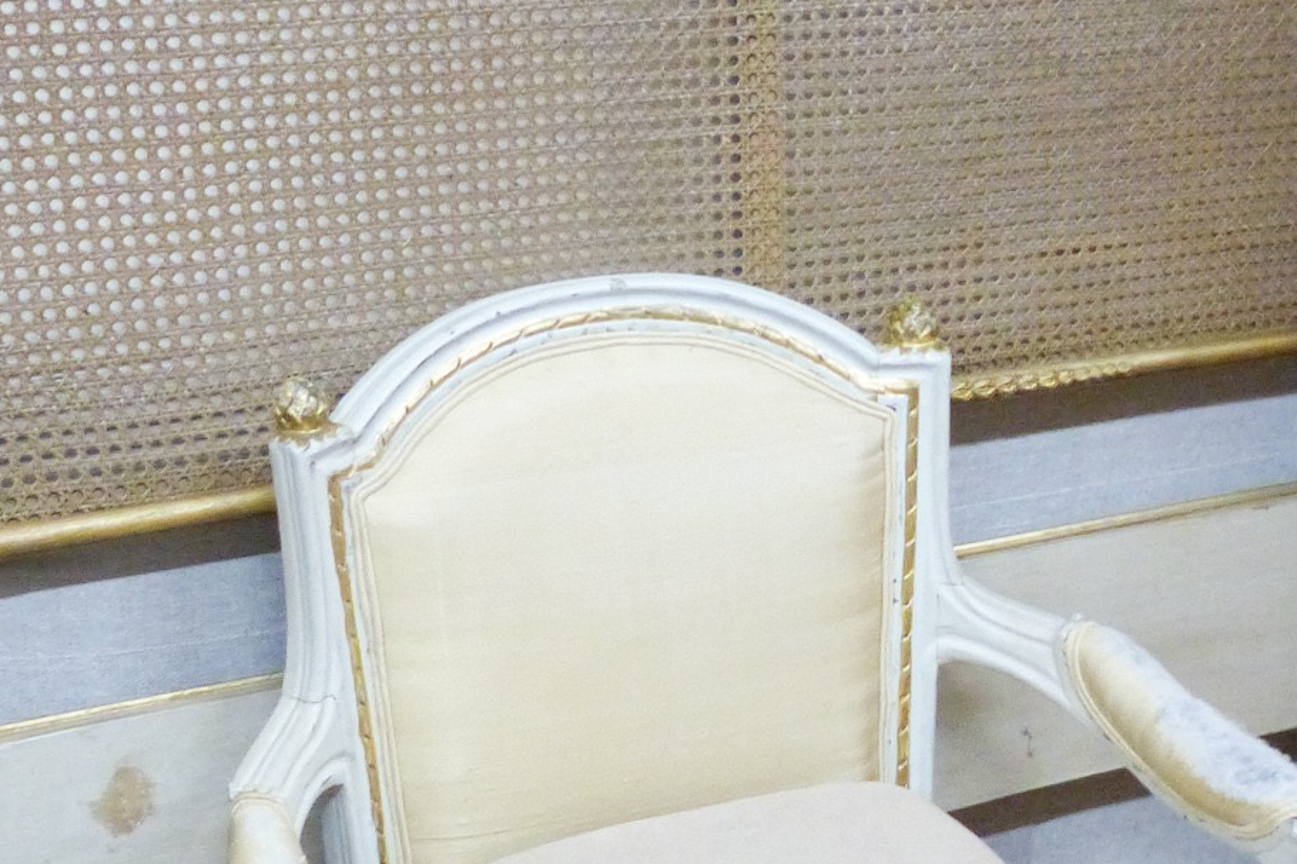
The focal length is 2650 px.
- the cream upholstered chair back est. width: 0.5 m
- the cream upholstered chair back z-depth: 1.6 m
